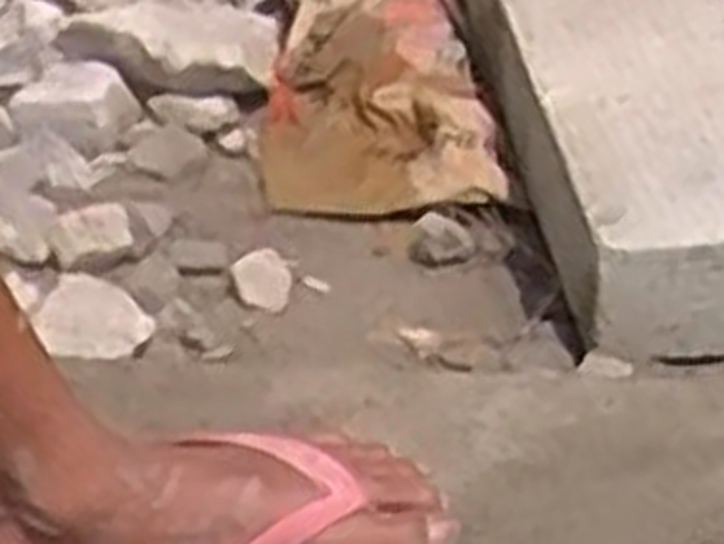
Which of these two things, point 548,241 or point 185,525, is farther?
point 548,241

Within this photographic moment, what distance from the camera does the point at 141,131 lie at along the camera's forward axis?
4.327 ft

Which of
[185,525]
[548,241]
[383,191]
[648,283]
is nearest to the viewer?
[185,525]

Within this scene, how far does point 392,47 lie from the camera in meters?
1.354

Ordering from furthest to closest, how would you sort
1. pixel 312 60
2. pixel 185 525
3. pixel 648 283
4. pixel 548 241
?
1. pixel 312 60
2. pixel 548 241
3. pixel 648 283
4. pixel 185 525

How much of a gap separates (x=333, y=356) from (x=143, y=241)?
9.09 inches

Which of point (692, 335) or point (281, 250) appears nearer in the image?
point (692, 335)

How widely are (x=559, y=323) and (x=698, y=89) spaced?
19.9cm

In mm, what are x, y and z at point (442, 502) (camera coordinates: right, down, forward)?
(43, 123, 820)

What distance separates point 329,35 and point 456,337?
42.7cm

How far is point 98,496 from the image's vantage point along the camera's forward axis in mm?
742

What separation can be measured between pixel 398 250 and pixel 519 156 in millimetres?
121

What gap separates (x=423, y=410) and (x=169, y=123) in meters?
0.491

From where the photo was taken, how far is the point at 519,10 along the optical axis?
1206 millimetres

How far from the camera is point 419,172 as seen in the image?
47.71 inches

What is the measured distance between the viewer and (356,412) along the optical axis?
3.087 feet

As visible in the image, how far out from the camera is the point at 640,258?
3.186ft

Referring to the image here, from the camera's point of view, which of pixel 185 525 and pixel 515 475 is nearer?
pixel 185 525

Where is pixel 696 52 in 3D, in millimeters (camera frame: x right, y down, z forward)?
(252, -166, 1146)

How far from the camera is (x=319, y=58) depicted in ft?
4.565

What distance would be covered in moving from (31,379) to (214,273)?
0.426m

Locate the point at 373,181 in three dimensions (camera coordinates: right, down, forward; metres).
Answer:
(0.010, -0.074, 1.262)

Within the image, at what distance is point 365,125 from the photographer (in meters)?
1.290
